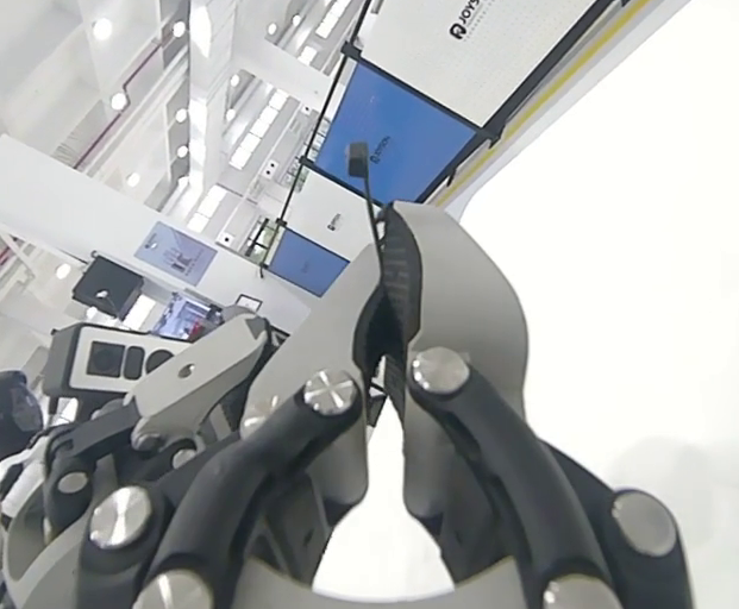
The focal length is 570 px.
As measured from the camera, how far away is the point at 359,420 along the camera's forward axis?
0.090 m

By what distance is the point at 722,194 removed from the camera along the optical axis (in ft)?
0.886

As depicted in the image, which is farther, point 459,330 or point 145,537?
point 459,330

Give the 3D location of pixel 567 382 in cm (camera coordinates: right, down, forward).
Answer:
(12.6, 4.5, 33.0)

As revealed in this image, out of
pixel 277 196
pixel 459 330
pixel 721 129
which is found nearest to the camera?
pixel 459 330

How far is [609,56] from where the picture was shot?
7.190ft

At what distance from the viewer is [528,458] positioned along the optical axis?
0.256ft

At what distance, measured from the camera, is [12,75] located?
15.053ft

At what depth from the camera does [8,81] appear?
4.595 meters

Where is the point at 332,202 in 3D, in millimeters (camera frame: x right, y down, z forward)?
(-252, -906, 4564)

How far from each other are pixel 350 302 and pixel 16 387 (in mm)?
1937

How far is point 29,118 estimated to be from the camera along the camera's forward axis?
4.983 metres

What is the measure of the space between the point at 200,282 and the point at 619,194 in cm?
446.7

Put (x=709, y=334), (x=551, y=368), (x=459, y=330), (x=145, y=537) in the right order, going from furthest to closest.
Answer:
(x=551, y=368) > (x=709, y=334) > (x=459, y=330) > (x=145, y=537)

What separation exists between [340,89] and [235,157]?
3233 millimetres

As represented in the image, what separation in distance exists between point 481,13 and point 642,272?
2.772 meters

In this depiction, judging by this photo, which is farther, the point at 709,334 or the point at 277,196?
the point at 277,196

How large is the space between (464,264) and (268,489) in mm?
57

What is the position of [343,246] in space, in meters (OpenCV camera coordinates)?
(-0.170, -0.569, 4.934)

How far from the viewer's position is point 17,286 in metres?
5.720

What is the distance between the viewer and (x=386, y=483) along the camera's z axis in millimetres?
534

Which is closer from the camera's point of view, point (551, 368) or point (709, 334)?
point (709, 334)

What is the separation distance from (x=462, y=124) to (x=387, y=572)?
329.8 cm
